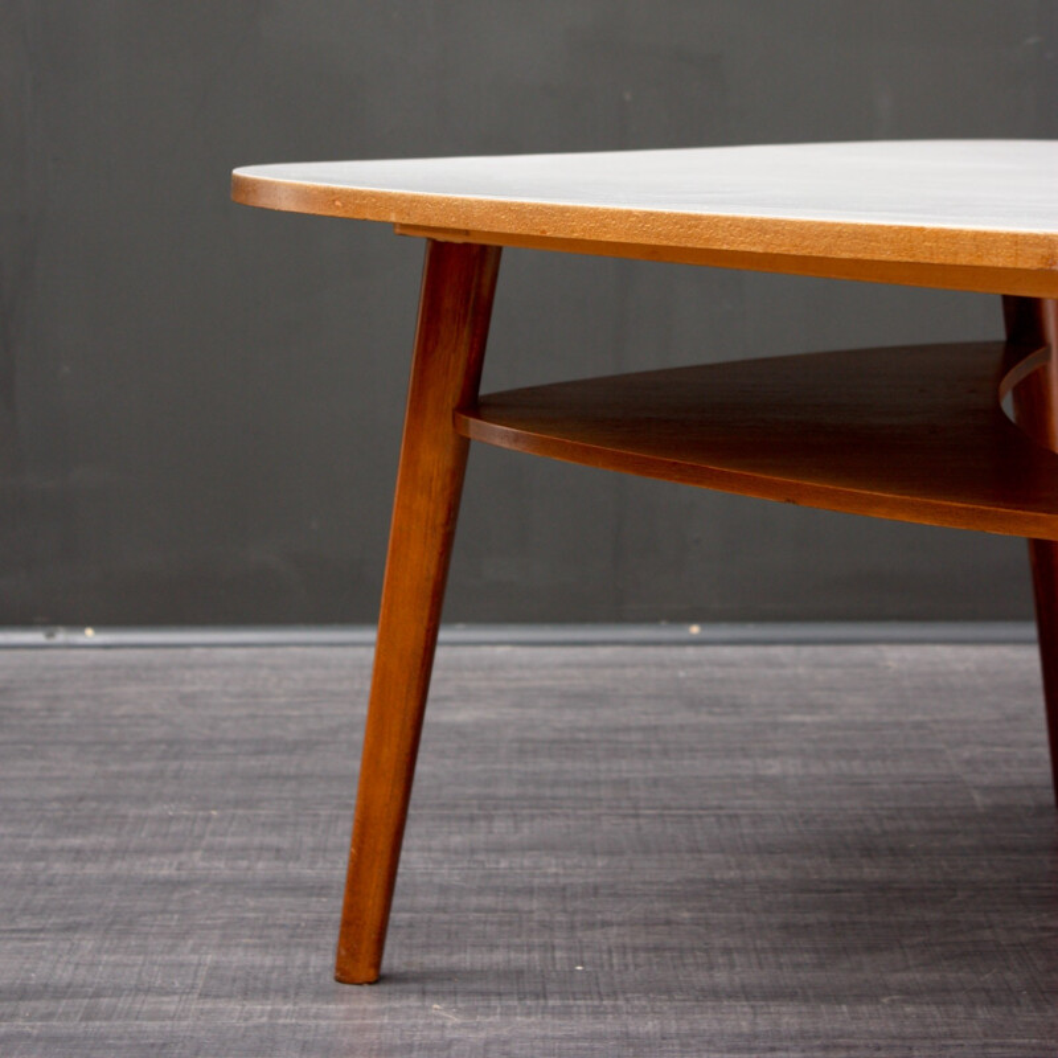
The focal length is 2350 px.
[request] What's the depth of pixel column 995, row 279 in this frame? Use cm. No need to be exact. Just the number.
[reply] 113
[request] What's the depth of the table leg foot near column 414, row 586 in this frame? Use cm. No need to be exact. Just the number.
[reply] 155
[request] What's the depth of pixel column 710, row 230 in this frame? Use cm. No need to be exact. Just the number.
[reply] 116
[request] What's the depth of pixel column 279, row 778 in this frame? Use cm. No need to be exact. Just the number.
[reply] 202
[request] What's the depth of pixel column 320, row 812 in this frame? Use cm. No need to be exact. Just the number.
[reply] 193
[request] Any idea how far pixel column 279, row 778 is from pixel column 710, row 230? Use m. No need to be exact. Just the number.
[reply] 0.98
